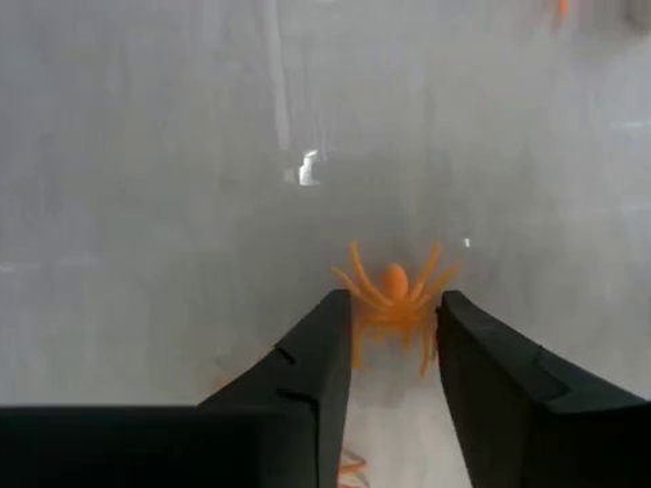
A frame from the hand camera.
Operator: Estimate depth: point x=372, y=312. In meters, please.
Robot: 0.108 meters
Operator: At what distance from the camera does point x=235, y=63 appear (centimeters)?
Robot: 10.7 centimeters
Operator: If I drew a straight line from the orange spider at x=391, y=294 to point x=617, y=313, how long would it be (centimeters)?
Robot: 5.8 centimeters
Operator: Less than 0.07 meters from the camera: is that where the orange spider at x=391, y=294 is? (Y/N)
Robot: N
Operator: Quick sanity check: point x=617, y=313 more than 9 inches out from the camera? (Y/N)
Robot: N
